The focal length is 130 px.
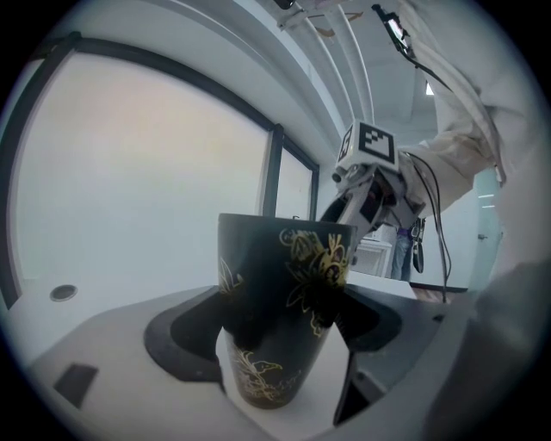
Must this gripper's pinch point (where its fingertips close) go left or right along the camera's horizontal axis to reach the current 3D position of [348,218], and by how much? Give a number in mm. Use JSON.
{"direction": "right", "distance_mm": 69}

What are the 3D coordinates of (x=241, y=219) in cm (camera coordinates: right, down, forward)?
(-2.0, -0.2, 7.3)

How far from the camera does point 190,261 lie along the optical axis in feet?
2.127

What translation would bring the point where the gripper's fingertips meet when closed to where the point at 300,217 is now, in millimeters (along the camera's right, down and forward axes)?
(276, -112, 1454)

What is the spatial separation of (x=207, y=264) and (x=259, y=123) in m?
1.155

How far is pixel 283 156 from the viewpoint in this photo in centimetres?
120.7

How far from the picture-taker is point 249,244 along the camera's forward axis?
71 millimetres

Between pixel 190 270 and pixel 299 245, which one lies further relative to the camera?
pixel 190 270

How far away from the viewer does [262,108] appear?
825mm

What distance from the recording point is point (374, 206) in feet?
0.414

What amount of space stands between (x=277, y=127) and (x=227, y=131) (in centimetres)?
49.3

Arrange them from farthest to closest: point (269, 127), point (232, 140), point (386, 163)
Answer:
point (269, 127) → point (232, 140) → point (386, 163)

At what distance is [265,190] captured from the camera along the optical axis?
1.032 metres

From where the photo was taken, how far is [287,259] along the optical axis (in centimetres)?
6.8

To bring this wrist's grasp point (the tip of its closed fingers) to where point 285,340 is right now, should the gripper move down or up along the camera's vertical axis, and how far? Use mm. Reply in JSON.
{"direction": "down", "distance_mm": 29}

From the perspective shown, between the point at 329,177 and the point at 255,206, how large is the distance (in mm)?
1232

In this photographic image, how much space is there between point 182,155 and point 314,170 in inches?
62.18

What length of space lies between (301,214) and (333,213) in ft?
4.632

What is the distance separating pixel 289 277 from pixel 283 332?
43 mm

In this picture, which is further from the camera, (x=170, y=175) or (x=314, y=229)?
(x=170, y=175)

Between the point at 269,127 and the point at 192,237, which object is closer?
the point at 192,237

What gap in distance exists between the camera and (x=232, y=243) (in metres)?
0.076

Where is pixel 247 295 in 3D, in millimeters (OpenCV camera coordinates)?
(-18, 46, 73)

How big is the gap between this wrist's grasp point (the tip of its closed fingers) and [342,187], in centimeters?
14.7

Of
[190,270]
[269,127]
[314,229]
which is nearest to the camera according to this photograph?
[314,229]

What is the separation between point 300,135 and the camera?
1150 millimetres

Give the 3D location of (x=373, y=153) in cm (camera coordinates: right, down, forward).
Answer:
(10.6, -7.5, 11.3)
